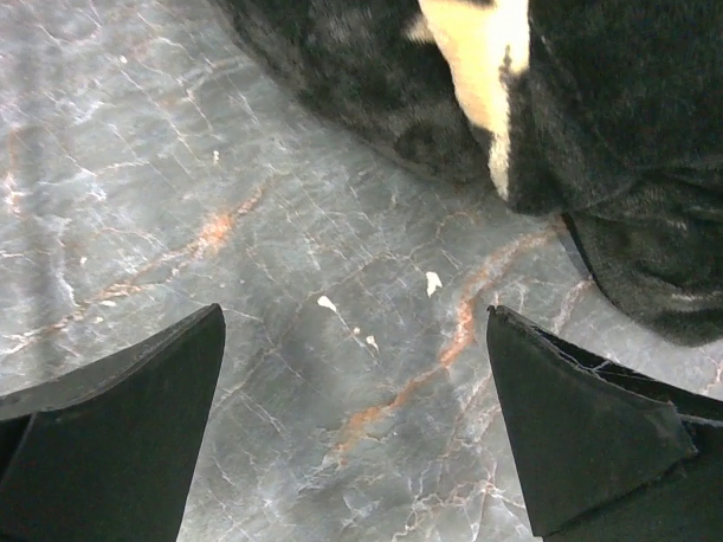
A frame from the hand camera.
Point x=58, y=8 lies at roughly 23 centimeters from the camera.
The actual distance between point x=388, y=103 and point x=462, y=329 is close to 10 centimeters.
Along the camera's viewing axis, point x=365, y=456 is 17 centimeters out.
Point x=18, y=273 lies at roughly 18 centimeters from the camera.
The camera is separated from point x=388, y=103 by 15 centimeters.
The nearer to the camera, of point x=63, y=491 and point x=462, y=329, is point x=63, y=491.
